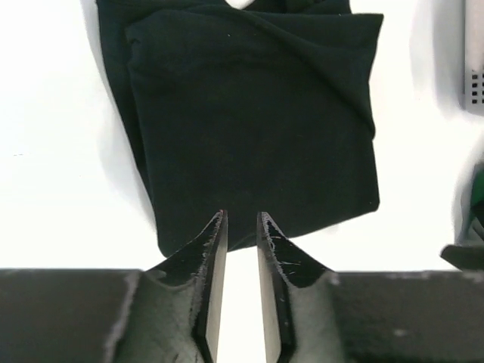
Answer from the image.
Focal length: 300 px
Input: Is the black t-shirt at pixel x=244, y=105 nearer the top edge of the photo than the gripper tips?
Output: Yes.
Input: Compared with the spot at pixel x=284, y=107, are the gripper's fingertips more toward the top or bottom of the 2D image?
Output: The gripper's fingertips are nearer the bottom of the 2D image than the spot at pixel x=284, y=107.
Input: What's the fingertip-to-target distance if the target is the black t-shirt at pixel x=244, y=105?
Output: My estimate: 4.4 inches.
